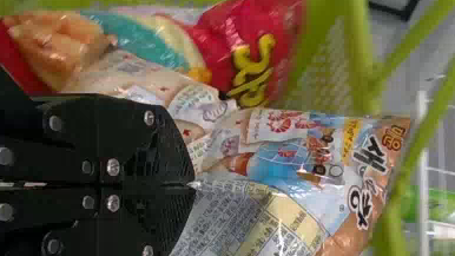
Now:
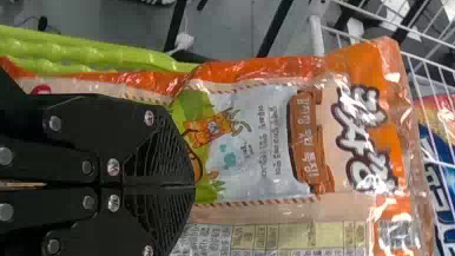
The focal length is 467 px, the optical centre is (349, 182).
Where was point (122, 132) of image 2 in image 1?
on the gripper
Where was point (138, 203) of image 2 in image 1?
on the gripper
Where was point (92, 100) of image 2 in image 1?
on the gripper
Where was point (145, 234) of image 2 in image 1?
on the gripper
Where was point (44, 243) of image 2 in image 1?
on the gripper
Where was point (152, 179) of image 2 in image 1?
on the gripper
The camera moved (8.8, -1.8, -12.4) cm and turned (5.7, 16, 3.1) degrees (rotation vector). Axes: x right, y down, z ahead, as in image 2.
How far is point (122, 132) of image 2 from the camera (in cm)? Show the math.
In image 1: it moves with the camera, so can't triangulate
Depth ≈ 13.3 cm
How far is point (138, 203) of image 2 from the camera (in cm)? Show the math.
In image 1: it moves with the camera, so can't triangulate
Depth ≈ 14.2 cm
